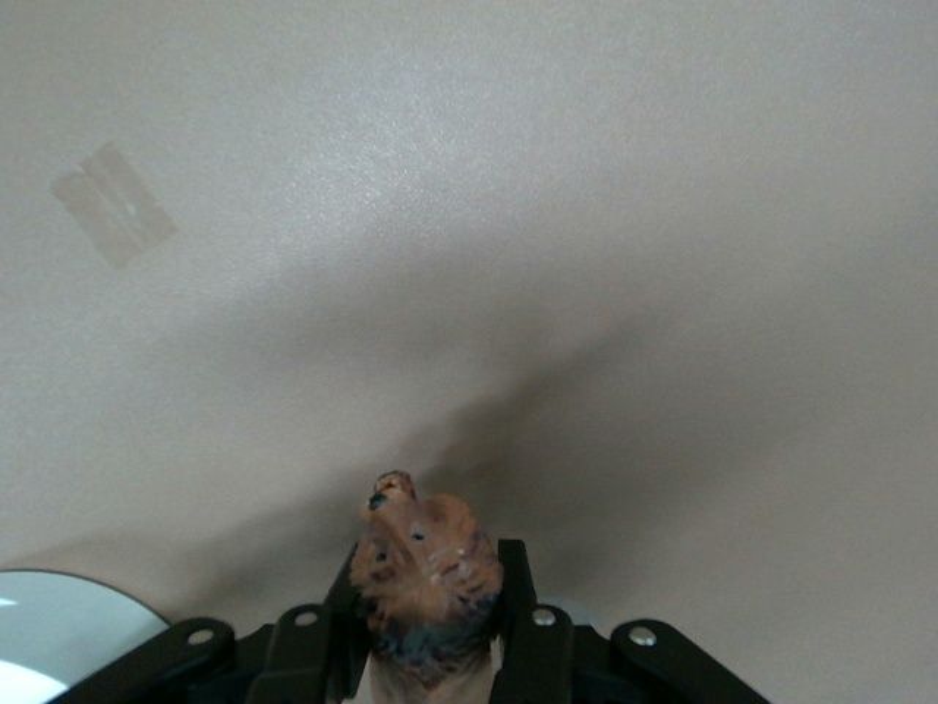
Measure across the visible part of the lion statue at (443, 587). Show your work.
Real span ≈ 3.4 cm
Edge pixels: (353, 587), (501, 587)
Span in pixels = 501 - 353 = 148 px
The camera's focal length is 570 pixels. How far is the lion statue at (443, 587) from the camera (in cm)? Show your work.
Distance = focal length · real span / span in pixels = 570 · 3.4 / 148 = 13.1 cm
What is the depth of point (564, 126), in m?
0.165
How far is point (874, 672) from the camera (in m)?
0.211
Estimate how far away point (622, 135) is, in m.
0.166
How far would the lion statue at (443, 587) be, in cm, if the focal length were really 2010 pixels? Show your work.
Distance = focal length · real span / span in pixels = 2010 · 3.4 / 148 = 46.2 cm
